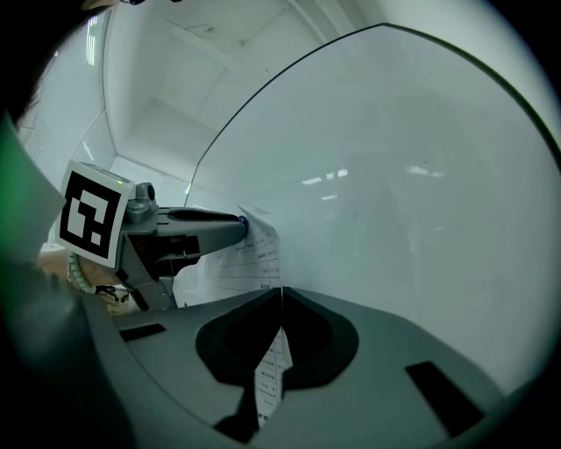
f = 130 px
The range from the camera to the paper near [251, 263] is 15.1 cm.
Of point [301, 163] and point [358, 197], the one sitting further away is point [301, 163].
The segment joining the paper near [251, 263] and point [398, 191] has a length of 15.7 cm.
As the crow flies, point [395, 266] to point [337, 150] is 10.9 cm.
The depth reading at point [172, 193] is 225.2 cm.
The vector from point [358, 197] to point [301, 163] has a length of 7.7 cm.
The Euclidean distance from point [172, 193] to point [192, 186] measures 233.5 cm.
